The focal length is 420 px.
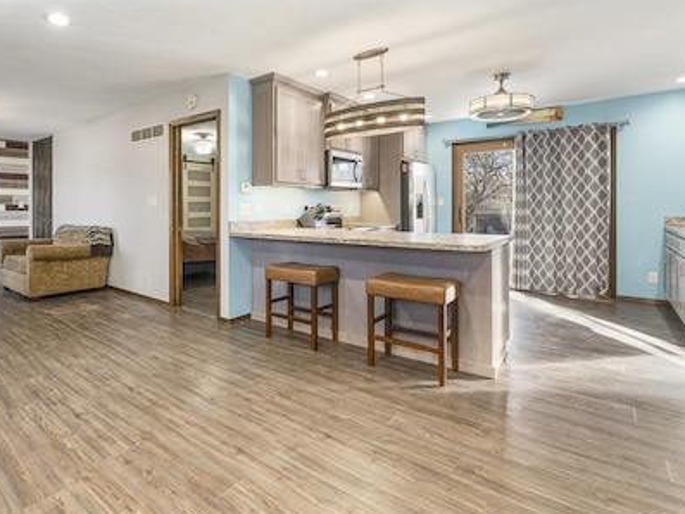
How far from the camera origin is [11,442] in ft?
6.53

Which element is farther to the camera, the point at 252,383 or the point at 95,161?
the point at 95,161

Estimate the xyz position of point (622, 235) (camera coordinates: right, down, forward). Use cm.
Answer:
(329, -32, 571)

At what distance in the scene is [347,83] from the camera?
447 cm

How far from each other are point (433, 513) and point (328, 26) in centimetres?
293

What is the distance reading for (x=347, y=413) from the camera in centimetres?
256

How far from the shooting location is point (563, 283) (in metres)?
5.89

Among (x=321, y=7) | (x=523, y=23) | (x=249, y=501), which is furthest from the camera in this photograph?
(x=523, y=23)

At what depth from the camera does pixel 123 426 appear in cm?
223

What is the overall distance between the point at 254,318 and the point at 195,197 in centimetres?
369

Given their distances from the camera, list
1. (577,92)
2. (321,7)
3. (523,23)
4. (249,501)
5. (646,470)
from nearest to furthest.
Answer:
(249,501) → (646,470) → (321,7) → (523,23) → (577,92)

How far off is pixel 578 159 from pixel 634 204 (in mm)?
792

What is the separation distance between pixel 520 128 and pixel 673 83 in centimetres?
155

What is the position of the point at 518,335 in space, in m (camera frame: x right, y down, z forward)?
(1.53, 0.67, 4.22)

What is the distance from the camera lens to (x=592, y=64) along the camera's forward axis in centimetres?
419

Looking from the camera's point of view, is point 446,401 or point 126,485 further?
point 446,401

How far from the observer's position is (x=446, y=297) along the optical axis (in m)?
2.92

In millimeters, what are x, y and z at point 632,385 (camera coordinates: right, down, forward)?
(1836, 803, 3192)

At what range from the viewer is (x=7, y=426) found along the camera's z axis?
2.12 metres

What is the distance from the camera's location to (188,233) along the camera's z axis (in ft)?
21.8

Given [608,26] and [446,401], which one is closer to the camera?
[446,401]

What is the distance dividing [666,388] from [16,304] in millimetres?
6178

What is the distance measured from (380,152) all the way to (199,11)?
12.3 feet
